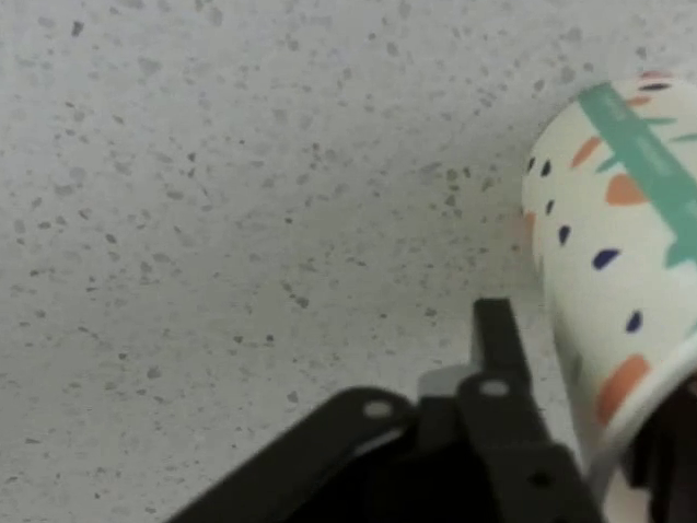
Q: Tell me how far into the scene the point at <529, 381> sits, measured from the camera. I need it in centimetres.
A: 13.1 cm.
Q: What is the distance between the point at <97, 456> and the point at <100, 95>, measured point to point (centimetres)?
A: 12.3 cm.
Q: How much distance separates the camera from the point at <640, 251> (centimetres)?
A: 13.4 cm.
